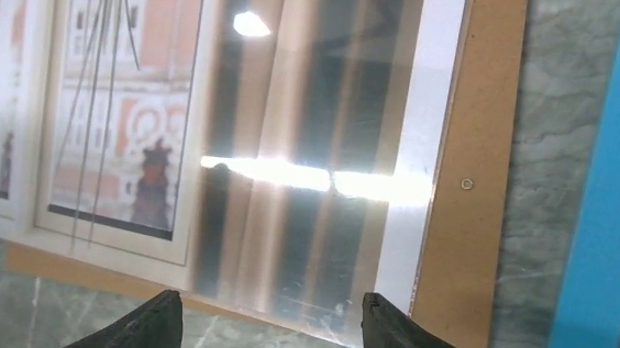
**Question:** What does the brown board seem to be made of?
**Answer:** Wood

**Question:** Find the left/right offset of the board @ (468, 190) relative to the tips of the gripper.
**Answer:** Should be 7.8 centimeters right.

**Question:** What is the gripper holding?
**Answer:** Nothing

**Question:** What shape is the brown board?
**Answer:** It looks rectangular, with straight edges.

**Question:** What is the depth value of the board @ (468, 190)?
**Answer:** Around 19.2 centimeters.

